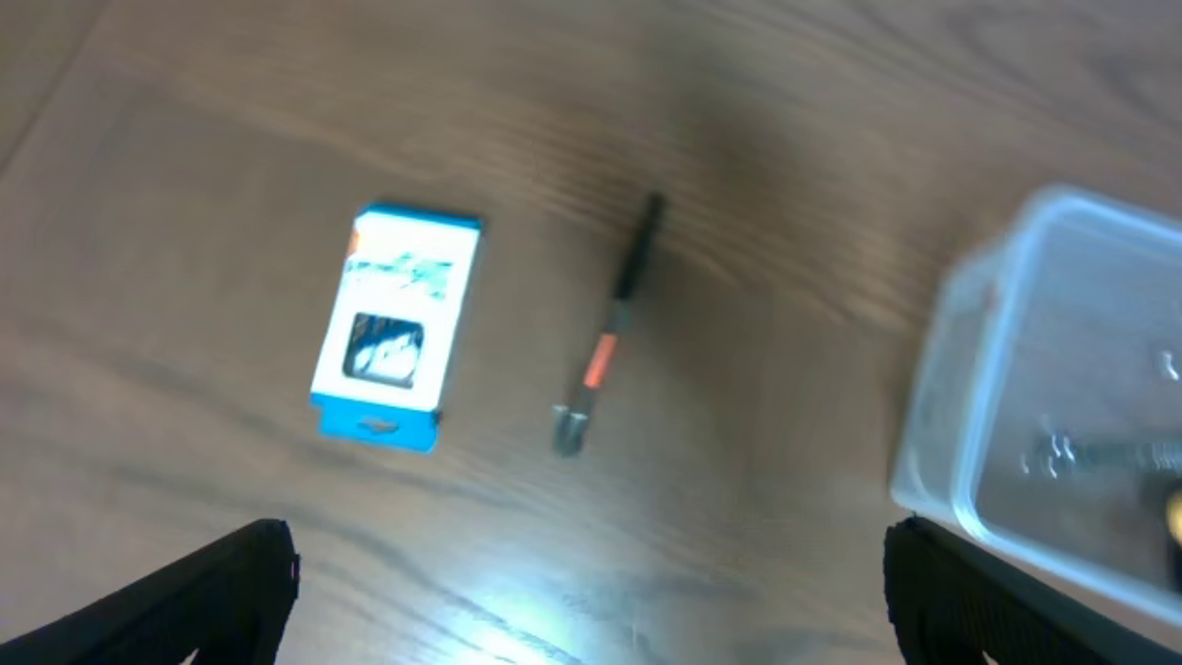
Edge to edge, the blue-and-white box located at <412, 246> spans 77 mm.
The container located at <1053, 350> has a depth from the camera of 394 mm.
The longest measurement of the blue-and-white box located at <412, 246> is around 151 mm.
